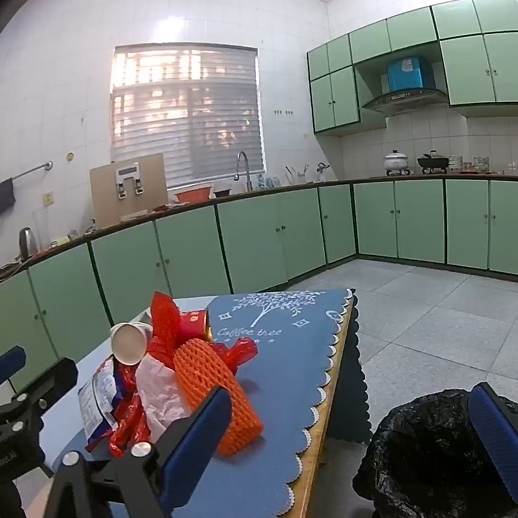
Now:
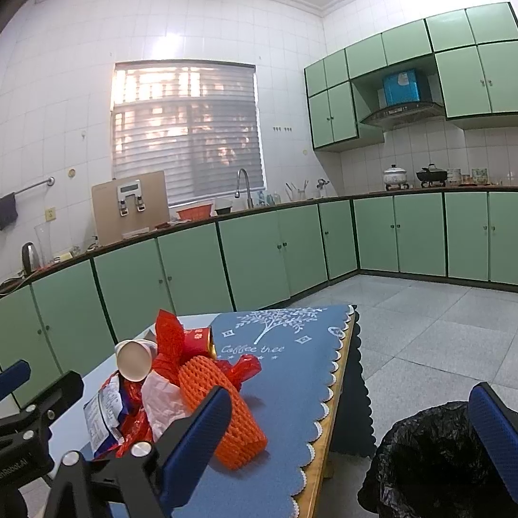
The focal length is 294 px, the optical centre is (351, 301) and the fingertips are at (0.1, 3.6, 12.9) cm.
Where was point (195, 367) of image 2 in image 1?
[190, 350]
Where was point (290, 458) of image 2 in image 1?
[286, 443]
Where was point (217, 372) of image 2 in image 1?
[213, 355]
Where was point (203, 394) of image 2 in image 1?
[199, 379]
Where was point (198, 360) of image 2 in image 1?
[194, 343]
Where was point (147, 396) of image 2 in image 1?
[141, 380]
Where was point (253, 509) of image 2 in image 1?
[248, 496]
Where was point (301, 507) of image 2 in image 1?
[297, 495]
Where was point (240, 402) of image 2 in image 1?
[236, 386]
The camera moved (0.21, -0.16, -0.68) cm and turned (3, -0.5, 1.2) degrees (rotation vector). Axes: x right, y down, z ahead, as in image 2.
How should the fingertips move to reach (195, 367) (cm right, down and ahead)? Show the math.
Match in image 1: (190, 350)
Lens distortion: too large to triangulate
Depth by eye ~ 29.2 cm
Right of the camera ~ -17.6 cm
Down from the camera ~ 7.4 cm
From the fingertips = (right, down, depth) - fingertips = (-17.6, 7.4, 29.2) - (0.1, 3.6, 12.9) = (-17.7, 3.8, 16.3) cm
Between the fingers? no
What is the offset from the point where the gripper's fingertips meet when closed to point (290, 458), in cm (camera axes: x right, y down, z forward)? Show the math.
Match in image 1: (286, 443)
Lens distortion: too large to triangulate
Depth by eye ~ 26.9 cm
Right of the camera ~ -6.3 cm
Down from the camera ~ 16.2 cm
From the fingertips = (right, down, depth) - fingertips = (-6.3, 16.2, 26.9) - (0.1, 3.6, 12.9) = (-6.4, 12.6, 14.0) cm
Between the fingers? no
